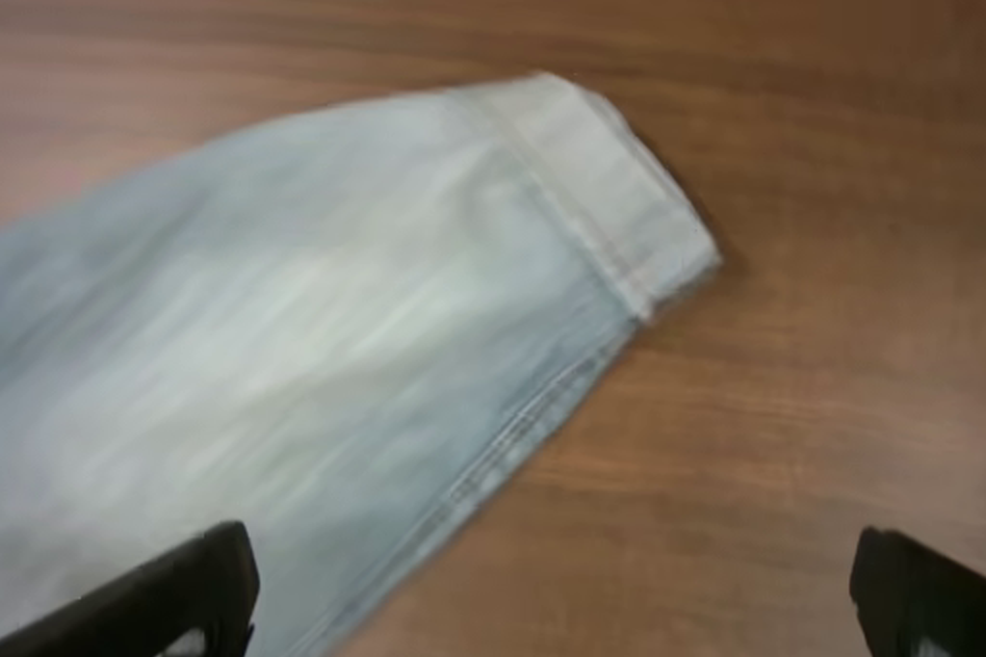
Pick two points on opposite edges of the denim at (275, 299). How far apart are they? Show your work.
Physical size ≈ 17.5 cm
Endpoints: (212, 141), (392, 588)
Size in the image = √((392 − 212)² + (588 − 141)²) = 482 px
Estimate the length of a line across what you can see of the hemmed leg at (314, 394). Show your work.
Physical size ≈ 17.5 cm
Endpoints: (213, 140), (392, 587)
Size in the image = √((392 − 213)² + (587 − 140)²) = 482 px
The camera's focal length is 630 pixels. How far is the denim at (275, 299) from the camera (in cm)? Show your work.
Depth = focal length × physical size / size in the image = 630 × 17.5 / 482 = 22.9 cm
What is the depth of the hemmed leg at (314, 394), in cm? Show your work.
Depth = focal length × physical size / size in the image = 630 × 17.5 / 482 = 22.9 cm
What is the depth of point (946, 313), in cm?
22.4
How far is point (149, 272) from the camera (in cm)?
22.6
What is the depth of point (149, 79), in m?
0.23
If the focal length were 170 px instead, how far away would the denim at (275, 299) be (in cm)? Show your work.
Depth = focal length × physical size / size in the image = 170 × 17.5 / 482 = 6.2 cm
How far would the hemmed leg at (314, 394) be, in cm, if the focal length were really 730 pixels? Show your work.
Depth = focal length × physical size / size in the image = 730 × 17.5 / 482 = 26.5 cm
